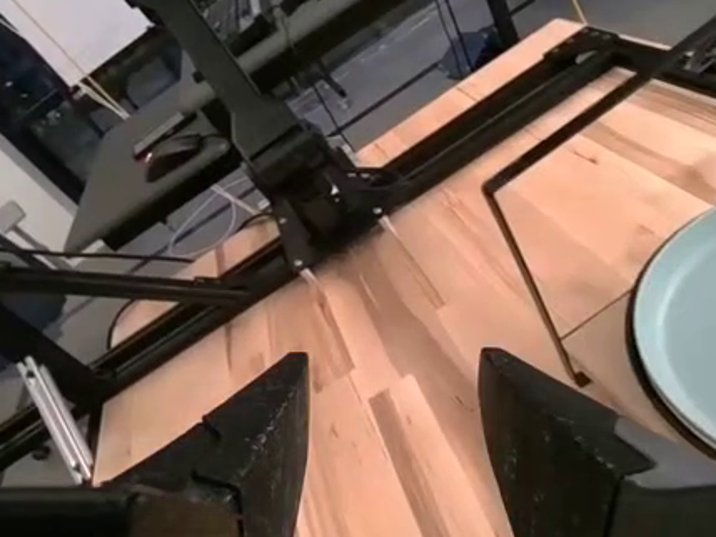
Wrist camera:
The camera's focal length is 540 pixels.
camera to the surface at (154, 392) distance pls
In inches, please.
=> 24.6 in, roughly.
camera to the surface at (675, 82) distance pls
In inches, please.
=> 21.6 in, roughly.
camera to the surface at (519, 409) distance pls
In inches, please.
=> 3.3 in, roughly.
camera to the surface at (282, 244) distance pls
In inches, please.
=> 26.3 in, roughly.
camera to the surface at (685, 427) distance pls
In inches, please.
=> 10.3 in, roughly.
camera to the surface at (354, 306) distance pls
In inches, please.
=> 21.9 in, roughly.
